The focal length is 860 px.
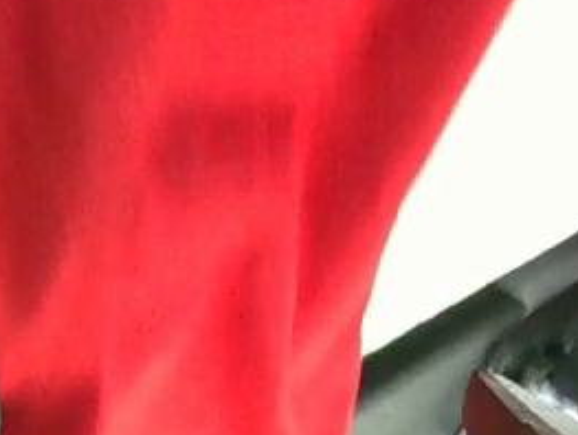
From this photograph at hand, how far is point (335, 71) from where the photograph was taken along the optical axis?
6.70 inches

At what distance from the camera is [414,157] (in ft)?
0.61

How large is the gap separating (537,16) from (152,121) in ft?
0.51

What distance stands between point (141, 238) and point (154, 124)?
0.071 feet

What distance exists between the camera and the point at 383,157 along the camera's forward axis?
183 millimetres

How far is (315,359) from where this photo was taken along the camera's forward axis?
213mm

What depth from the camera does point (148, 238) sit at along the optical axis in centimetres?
15.2

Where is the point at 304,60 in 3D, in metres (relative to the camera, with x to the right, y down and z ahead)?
(0.003, -0.029, 0.163)

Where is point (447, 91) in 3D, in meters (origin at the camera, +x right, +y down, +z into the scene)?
(0.032, -0.025, 0.180)

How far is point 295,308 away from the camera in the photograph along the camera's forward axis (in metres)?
0.19

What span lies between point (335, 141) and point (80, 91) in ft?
0.22

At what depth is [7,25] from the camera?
0.11 m

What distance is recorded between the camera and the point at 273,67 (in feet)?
0.52

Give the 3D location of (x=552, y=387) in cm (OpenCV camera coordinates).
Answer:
(13.9, 9.0, 45.8)

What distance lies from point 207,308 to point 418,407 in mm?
198

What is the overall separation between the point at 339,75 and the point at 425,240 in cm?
12.1

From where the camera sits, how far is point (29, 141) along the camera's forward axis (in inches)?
4.89
